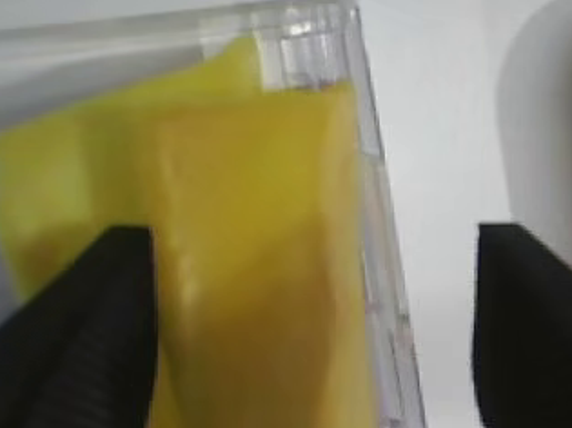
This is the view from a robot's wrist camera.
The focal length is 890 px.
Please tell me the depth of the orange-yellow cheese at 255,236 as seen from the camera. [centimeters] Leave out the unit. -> 12.8
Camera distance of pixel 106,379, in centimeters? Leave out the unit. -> 10.0
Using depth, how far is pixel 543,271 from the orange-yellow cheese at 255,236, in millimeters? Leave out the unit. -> 42
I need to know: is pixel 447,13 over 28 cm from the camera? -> No.
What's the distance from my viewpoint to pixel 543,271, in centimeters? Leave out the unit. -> 10.3
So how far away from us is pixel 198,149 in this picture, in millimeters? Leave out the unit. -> 126
